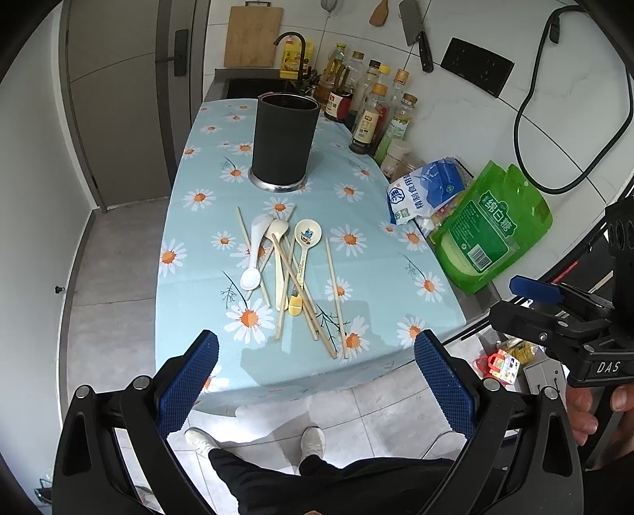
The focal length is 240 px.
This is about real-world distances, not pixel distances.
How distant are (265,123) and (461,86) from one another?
0.40 m

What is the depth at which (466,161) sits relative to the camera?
0.39m

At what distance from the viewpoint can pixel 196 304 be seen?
0.28 meters

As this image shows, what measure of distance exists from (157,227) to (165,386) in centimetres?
165.9

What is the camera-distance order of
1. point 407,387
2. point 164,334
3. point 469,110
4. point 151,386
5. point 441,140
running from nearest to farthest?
1. point 151,386
2. point 164,334
3. point 469,110
4. point 441,140
5. point 407,387

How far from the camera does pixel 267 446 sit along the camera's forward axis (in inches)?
33.42

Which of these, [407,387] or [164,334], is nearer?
[164,334]

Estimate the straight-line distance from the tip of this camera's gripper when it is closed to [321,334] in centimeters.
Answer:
17.3

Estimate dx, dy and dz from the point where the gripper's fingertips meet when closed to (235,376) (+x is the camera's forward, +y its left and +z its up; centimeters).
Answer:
(11.6, 9.4, -9.2)

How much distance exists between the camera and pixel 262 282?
1.052ft

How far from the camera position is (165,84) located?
834mm

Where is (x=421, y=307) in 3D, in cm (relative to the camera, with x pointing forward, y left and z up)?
(35.8, -16.2, -6.6)

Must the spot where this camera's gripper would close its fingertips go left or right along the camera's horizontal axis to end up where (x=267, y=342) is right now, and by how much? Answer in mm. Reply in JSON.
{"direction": "left", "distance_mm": 61}

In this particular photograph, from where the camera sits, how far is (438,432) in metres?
1.00

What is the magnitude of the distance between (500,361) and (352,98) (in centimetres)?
163.2

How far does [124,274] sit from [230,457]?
116.2 centimetres

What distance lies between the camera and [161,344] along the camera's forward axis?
0.24 m

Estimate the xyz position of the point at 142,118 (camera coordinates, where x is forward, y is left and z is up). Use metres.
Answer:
(0.935, 1.009, 0.836)

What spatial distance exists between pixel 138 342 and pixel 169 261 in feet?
3.39

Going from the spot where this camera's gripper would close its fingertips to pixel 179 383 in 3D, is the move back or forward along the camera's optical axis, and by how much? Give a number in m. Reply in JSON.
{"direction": "back", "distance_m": 0.061}

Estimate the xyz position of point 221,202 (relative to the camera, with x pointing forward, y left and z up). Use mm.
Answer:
(394, 169, 109)

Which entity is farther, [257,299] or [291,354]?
[257,299]

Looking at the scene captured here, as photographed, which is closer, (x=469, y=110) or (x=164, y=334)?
(x=164, y=334)

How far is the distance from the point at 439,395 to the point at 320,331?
0.733ft

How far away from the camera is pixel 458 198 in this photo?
1.254 ft

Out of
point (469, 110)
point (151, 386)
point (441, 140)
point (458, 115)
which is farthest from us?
point (441, 140)

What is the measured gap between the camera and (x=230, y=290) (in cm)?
30.6
